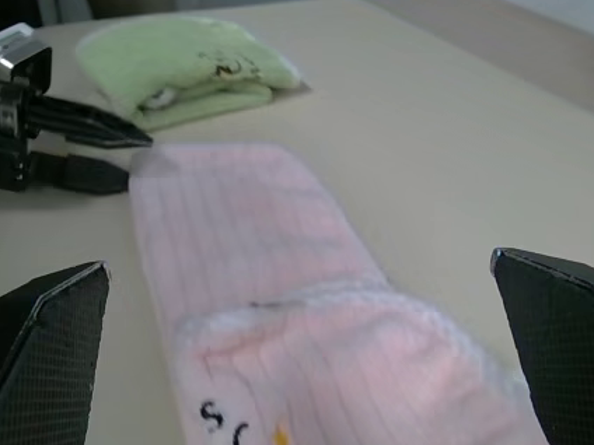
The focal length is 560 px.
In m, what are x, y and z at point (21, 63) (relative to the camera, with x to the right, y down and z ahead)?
(-0.165, -0.096, 0.322)

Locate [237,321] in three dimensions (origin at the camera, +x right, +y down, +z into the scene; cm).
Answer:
(-2.9, 4.9, 27.0)

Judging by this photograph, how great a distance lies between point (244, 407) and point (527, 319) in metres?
0.164

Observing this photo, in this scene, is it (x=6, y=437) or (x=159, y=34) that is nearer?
(x=6, y=437)

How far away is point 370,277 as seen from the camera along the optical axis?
0.305 metres

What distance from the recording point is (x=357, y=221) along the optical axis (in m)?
0.349

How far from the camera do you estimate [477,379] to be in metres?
0.252

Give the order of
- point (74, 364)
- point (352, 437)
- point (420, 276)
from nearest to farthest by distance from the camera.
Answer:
point (74, 364)
point (352, 437)
point (420, 276)

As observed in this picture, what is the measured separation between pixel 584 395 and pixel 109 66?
42.9cm

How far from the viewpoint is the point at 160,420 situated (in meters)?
0.225

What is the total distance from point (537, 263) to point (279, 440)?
15.9cm

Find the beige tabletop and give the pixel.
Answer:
[395,105]

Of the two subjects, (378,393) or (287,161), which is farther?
(287,161)

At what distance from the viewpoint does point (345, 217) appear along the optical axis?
0.352 meters

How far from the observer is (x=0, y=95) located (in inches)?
11.69

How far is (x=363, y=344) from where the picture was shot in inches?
10.35

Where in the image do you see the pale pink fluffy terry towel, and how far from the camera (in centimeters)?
[275, 357], 25.4 centimeters

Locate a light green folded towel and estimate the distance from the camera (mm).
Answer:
(184, 65), 432 mm

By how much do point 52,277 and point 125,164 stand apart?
0.323 metres

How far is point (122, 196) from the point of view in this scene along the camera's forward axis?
1.167 feet
